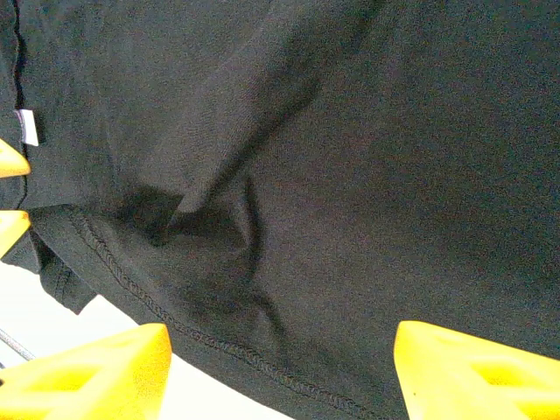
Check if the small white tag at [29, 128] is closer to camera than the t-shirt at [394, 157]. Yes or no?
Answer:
No
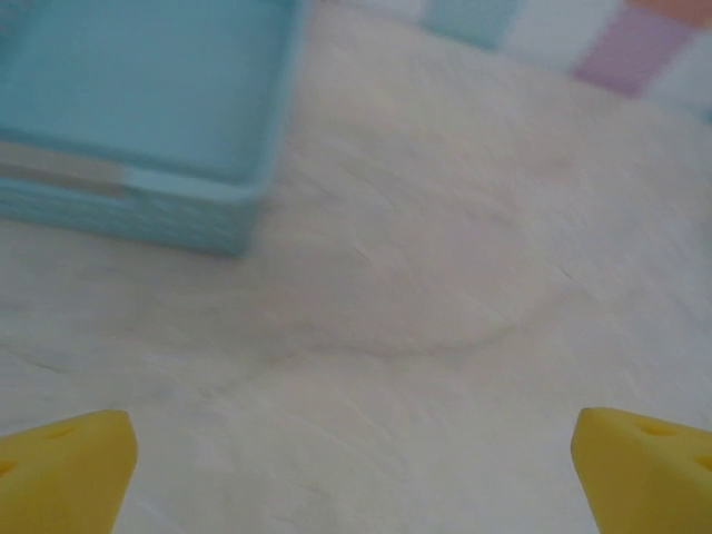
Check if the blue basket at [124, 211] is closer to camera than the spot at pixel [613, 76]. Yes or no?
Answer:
Yes
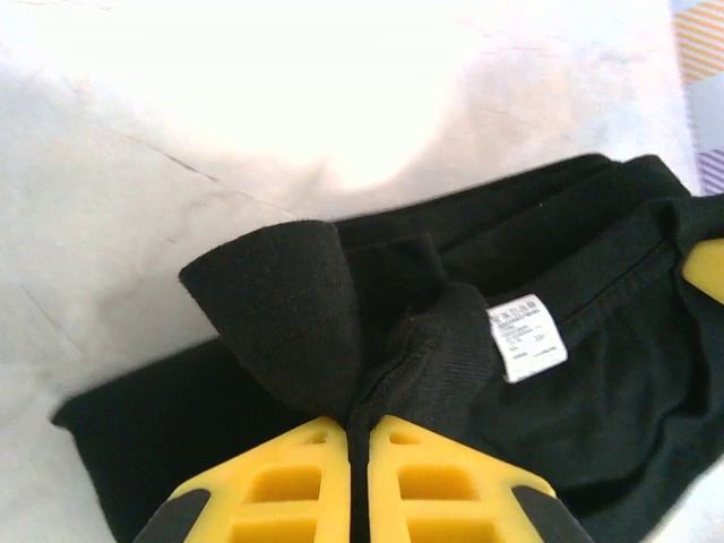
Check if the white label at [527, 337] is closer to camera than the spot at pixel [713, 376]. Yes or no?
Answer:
Yes
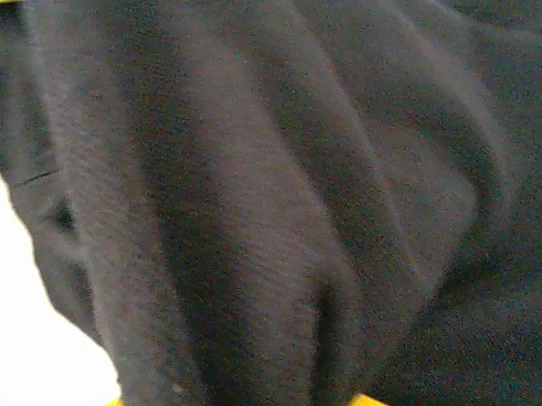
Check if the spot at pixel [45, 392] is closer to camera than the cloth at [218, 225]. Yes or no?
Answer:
No
